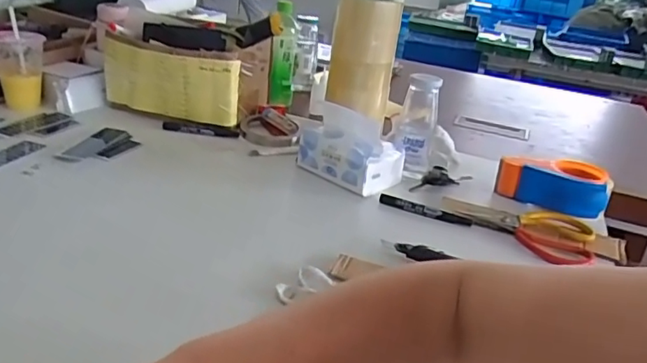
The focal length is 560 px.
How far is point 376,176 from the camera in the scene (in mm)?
810

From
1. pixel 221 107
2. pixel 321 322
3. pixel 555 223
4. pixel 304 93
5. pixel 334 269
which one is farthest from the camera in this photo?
pixel 304 93

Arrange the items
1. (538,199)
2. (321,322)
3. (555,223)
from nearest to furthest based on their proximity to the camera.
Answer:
1. (321,322)
2. (555,223)
3. (538,199)

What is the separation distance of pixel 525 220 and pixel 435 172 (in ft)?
0.557

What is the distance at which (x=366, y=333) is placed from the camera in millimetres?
350

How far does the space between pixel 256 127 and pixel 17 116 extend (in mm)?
397

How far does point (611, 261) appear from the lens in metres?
0.722

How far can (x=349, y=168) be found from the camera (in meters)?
0.806

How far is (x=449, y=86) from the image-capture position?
1.570 meters

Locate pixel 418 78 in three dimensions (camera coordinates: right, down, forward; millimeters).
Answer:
(139, -151, 816)

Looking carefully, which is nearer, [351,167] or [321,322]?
[321,322]

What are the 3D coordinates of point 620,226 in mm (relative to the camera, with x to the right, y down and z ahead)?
(520, 79, 976)

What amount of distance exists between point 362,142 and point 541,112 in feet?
2.497

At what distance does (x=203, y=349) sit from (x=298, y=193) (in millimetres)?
497

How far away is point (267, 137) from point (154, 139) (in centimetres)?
18.7

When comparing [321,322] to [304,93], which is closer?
[321,322]

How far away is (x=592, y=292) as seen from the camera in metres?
0.319

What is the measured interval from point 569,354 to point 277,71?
876 millimetres

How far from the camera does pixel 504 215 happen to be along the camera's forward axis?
765 millimetres

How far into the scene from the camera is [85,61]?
3.550 feet

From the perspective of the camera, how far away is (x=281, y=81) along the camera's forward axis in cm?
111.5

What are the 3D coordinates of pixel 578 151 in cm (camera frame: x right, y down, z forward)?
(53.2, -6.2, 116.0)

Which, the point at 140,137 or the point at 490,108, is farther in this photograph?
the point at 490,108
